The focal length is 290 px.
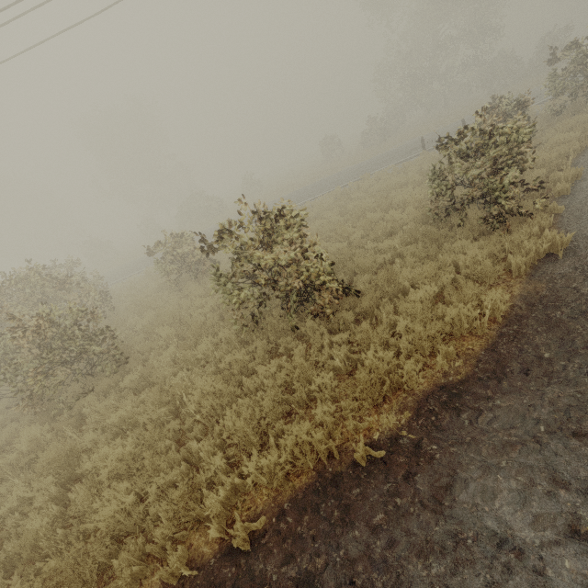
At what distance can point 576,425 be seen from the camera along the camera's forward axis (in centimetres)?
319

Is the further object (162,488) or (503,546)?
(162,488)

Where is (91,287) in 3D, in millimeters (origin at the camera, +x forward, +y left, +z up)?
(12320, 8489, 289)

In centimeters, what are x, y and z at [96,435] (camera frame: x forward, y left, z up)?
(580, 391, -278)

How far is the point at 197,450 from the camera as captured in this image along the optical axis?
4.60m

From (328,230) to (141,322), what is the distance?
7596mm

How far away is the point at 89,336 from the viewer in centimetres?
743

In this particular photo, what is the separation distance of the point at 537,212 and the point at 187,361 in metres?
9.25

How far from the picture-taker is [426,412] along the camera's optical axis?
394 centimetres

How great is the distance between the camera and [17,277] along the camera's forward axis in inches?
424

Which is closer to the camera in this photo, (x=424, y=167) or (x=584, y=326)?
(x=584, y=326)

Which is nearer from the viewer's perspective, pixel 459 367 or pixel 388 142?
pixel 459 367

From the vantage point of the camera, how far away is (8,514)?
5039mm

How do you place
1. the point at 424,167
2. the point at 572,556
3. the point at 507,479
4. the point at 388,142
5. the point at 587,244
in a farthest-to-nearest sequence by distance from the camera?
the point at 388,142 > the point at 424,167 > the point at 587,244 > the point at 507,479 > the point at 572,556

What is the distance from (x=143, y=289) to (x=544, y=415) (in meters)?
15.6

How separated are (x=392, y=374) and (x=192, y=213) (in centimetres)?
3450

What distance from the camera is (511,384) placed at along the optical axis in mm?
3834

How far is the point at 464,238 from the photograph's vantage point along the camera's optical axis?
7.07m

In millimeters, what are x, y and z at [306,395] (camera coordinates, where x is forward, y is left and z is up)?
(4832, -204, -1669)

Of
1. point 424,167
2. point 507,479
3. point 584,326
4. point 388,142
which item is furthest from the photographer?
point 388,142

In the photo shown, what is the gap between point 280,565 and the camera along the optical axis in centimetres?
312
